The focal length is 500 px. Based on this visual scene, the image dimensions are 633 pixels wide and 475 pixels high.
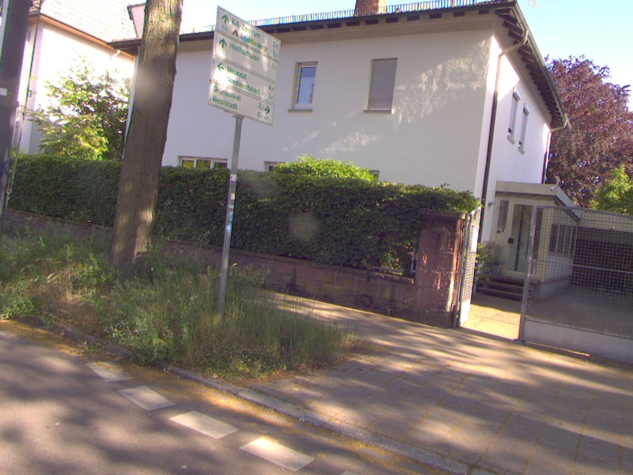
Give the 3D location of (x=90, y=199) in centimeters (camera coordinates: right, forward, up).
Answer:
(-543, 1273, 88)

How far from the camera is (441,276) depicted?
7.79m

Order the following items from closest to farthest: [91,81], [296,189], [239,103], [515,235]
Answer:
1. [239,103]
2. [296,189]
3. [515,235]
4. [91,81]

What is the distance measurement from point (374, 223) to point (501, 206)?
25.6ft

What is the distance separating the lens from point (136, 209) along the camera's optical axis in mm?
6715

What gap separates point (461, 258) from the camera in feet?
26.0

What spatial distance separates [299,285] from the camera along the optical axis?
9.29 m

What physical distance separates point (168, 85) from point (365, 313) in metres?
4.43

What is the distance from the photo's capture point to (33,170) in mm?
14127

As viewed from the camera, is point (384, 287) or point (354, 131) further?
point (354, 131)

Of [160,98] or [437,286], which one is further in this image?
[437,286]

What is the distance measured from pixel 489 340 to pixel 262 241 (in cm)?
463

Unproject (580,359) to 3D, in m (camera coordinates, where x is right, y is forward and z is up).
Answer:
(3.71, 6.76, -1.64)

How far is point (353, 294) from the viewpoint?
28.5 feet

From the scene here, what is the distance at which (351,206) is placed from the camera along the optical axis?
28.6ft

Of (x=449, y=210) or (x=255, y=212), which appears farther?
(x=255, y=212)

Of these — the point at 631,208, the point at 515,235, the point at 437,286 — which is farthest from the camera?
the point at 631,208

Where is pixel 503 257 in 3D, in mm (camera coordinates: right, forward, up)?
(6091, 15900, -621)

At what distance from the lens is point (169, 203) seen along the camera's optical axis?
36.6ft

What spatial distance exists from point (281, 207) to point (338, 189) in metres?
1.25

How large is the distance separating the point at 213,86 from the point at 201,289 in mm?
2520

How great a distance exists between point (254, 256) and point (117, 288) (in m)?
3.77

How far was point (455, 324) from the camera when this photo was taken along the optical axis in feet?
25.7
